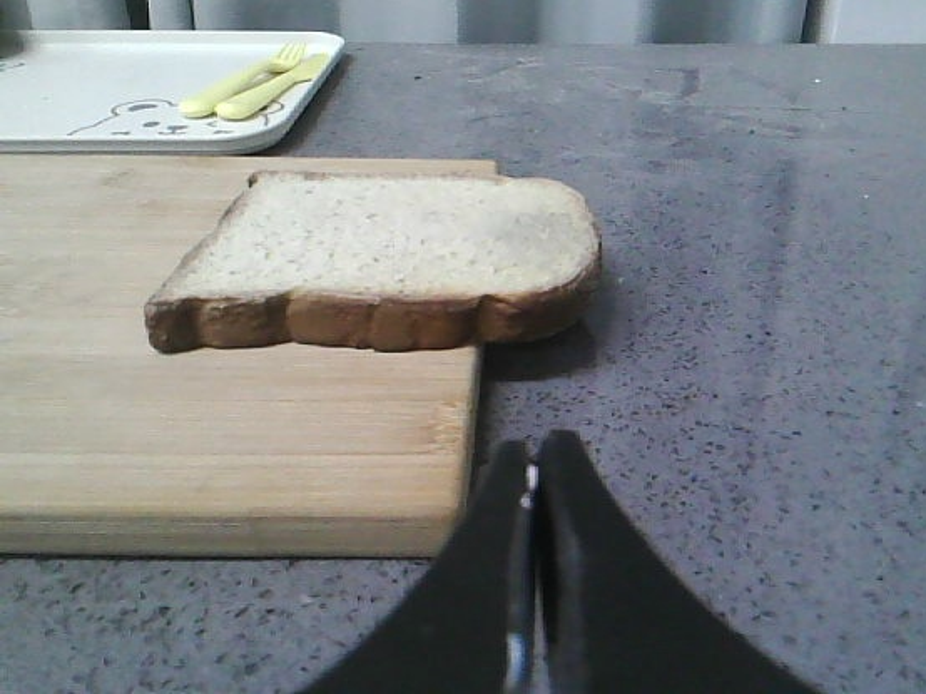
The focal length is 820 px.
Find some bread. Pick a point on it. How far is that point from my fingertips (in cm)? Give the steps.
Where the fingertips would meet: pixel (550, 499), depth ≈ 11.7 cm
Bread: pixel (375, 260), depth ≈ 27.5 cm
Forward = object depth - fingertip depth = 27.5 - 11.7 = 15.8 cm
Right of the fingertips ≈ -5.5 cm
Down from the fingertips ≈ -3.6 cm
Straight-line distance = √(forward² + right² + down²) = √(15.8² + (-5.5)² + (-3.6)²) = 17.1 cm
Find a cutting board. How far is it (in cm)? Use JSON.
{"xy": [203, 427], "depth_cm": 22.4}
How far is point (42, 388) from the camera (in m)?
0.239
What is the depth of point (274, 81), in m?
0.563
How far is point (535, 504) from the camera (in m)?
0.092
